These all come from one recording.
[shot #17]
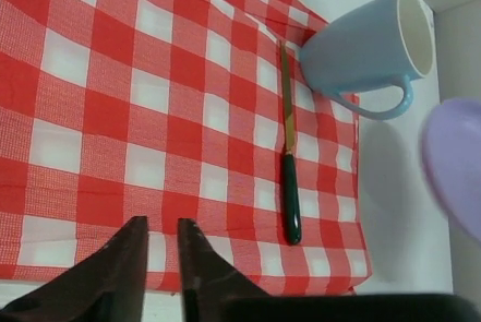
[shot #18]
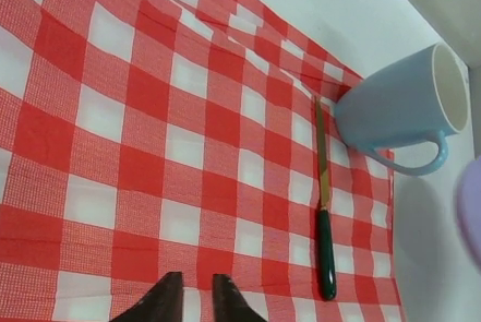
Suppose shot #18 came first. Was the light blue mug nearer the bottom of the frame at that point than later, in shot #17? Yes.
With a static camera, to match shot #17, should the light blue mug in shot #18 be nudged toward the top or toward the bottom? Toward the top.
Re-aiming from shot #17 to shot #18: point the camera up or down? Up.
